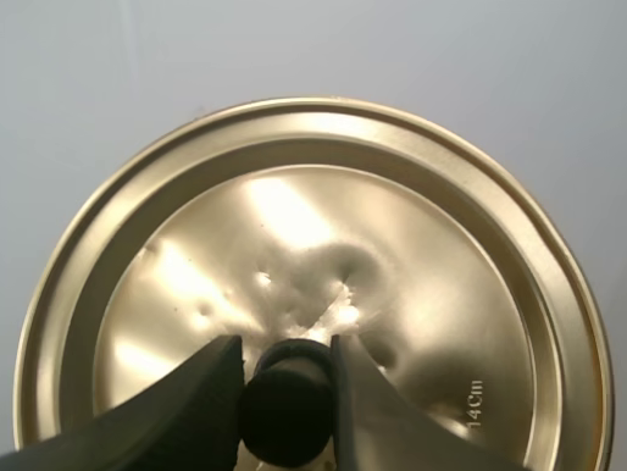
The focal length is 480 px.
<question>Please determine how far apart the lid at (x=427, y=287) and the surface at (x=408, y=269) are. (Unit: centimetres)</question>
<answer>The Euclidean distance from the lid at (x=427, y=287) to the surface at (x=408, y=269) measures 0.8 cm.</answer>
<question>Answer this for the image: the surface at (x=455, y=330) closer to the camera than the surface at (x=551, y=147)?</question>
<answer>Yes</answer>
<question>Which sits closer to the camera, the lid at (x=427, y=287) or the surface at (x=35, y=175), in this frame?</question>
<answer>Between the lid at (x=427, y=287) and the surface at (x=35, y=175), the one that comes first in depth is the lid at (x=427, y=287).</answer>
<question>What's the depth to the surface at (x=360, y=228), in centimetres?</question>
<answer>The camera sees the surface at (x=360, y=228) at a depth of 13.8 cm.</answer>
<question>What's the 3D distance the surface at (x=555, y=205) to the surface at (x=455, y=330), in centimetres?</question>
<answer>The Euclidean distance from the surface at (x=555, y=205) to the surface at (x=455, y=330) measures 33.3 cm.</answer>
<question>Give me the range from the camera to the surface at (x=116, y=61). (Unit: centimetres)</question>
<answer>The surface at (x=116, y=61) appears at a camera distance of 42.0 cm.</answer>
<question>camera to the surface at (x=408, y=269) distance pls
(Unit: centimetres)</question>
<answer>From the viewpoint of this photo, the surface at (x=408, y=269) is 13.7 cm away.</answer>
